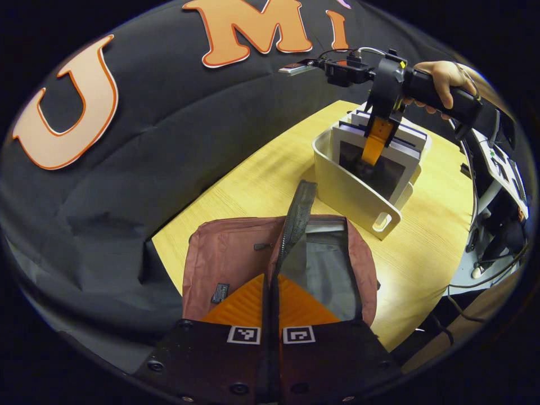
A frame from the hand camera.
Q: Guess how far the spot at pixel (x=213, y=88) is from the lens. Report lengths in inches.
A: Somewhere near 12.6 inches.
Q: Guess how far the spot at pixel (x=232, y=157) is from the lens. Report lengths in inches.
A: That's 22.5 inches.
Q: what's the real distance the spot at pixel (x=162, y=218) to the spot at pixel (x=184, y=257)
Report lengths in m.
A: Best guess: 0.165 metres.
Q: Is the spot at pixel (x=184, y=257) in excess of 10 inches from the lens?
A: yes
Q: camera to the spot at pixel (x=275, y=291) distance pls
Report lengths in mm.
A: About 109 millimetres.
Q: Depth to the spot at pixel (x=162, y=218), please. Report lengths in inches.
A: Maybe 20.1 inches.
